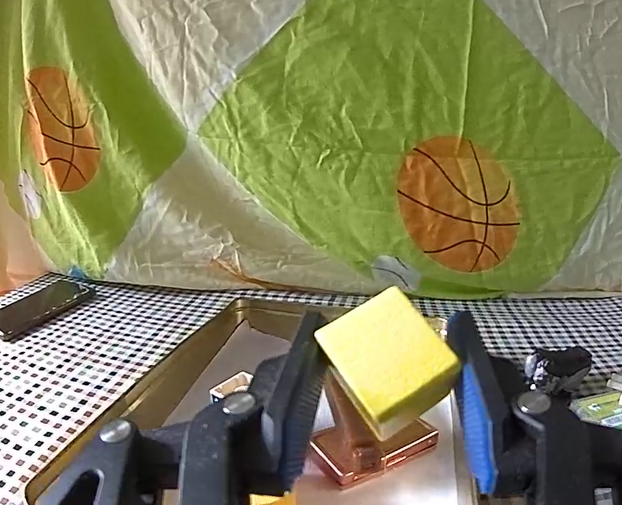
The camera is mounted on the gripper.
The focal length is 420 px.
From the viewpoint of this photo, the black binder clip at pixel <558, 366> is 10.7 inches away.
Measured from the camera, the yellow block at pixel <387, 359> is 3.7 inches away.
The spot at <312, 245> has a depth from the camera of 19.7 inches.
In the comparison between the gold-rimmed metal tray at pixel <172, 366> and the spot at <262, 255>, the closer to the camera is the gold-rimmed metal tray at pixel <172, 366>.
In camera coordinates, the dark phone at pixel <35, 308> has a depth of 16.3 inches.
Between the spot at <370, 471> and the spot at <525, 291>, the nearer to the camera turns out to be the spot at <370, 471>.
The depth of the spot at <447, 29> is 15.9 inches.
